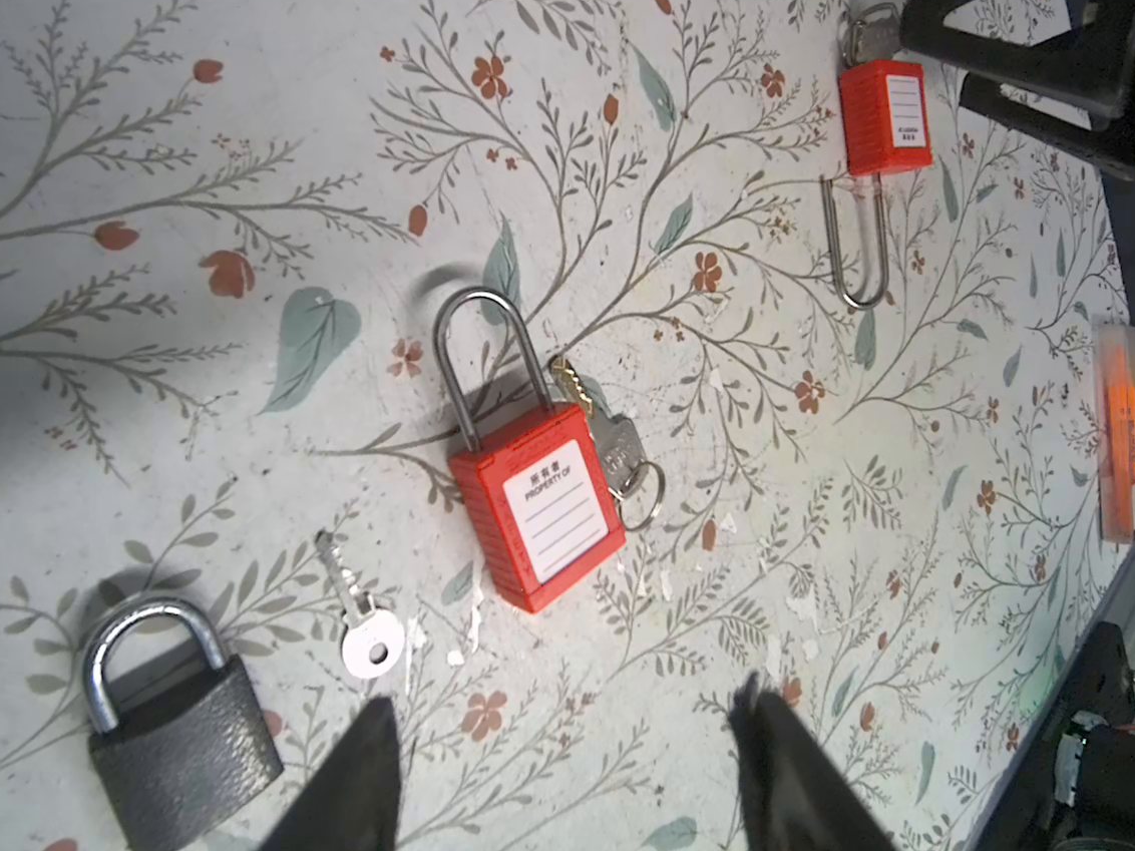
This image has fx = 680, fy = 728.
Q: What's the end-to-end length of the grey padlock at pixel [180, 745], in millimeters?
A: Around 51 millimeters long.
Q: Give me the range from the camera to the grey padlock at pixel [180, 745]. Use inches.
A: The depth is 5.8 inches.
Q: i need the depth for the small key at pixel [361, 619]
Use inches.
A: 7.2 inches from the camera.
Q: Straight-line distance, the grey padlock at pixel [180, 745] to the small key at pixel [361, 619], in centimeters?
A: Around 4.7 centimeters.
